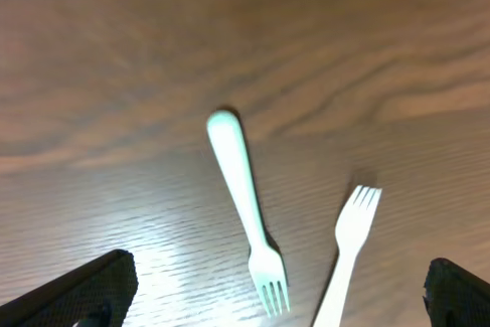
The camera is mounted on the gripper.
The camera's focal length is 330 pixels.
If I wanted my jaws lined up with the white handle at (223, 125), how far would I slide sideways, in cm?
Answer:
left 4
How far must I push the gripper forward so the fingertips line up with the fork at (266, 268), in cm? Number only.
Answer:
12
To get my fingers lined up with the fork at (266, 268), which way and how far do I move sideways, in cm?
Answer:
left 1
